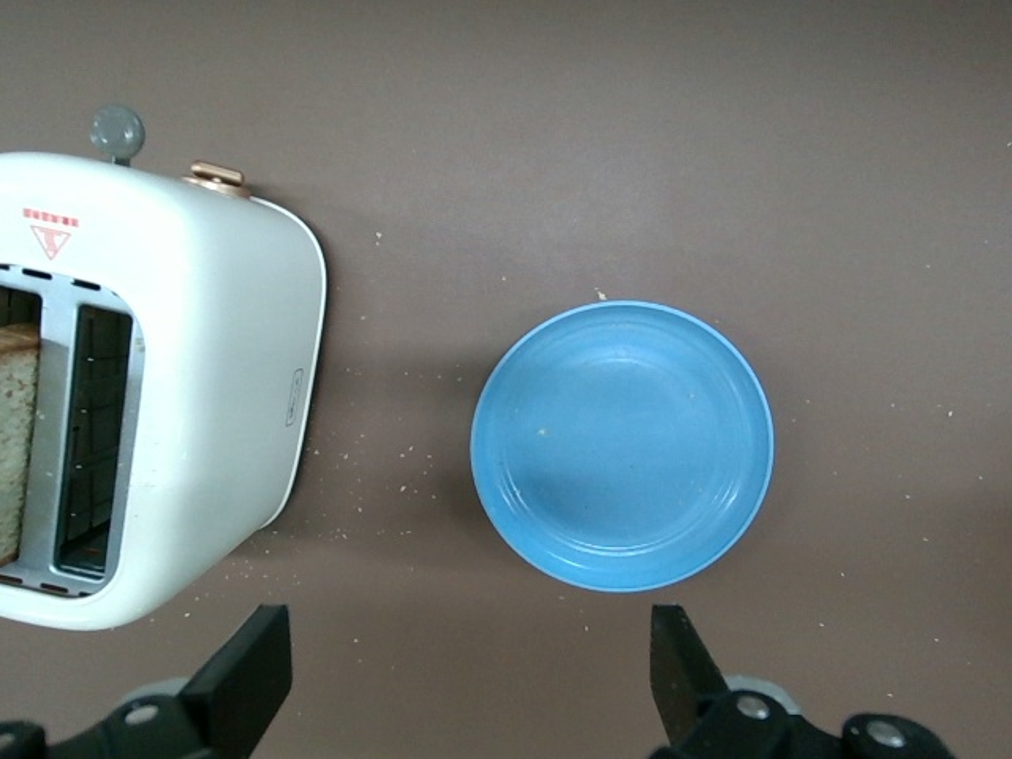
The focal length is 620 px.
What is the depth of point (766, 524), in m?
0.435
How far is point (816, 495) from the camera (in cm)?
43.0
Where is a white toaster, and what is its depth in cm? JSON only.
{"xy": [169, 293], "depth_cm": 26.5}
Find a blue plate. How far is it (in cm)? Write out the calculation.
Location: (623, 427)
Edges: (472, 445), (772, 445)
Size in the image = 772 - 472 = 300 px
Real size ~ 19.8 cm
Depth = focal length * real size / size in the image = 620 * 19.8 / 300 = 40.9 cm
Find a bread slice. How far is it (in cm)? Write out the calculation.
Location: (19, 339)
Edges: (19, 324), (19, 539)
Size in the image = 539 - 324 = 215 px
Real size ~ 10.2 cm
Depth = focal length * real size / size in the image = 620 * 10.2 / 215 = 29.4 cm
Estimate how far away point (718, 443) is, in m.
0.416
